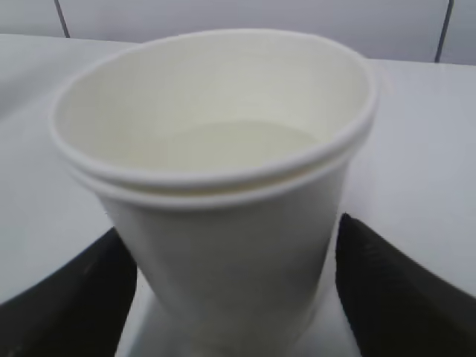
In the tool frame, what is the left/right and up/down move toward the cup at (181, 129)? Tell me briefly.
Go 0.02 meters left and 0.03 meters up.

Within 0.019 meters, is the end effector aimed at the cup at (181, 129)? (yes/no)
No

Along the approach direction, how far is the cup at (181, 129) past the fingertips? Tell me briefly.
About 0.02 meters, forward only.

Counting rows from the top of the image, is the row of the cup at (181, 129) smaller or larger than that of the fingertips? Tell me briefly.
The row number is smaller for the cup at (181, 129).

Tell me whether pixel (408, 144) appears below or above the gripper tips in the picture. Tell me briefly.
In the picture, pixel (408, 144) is above the gripper tips.

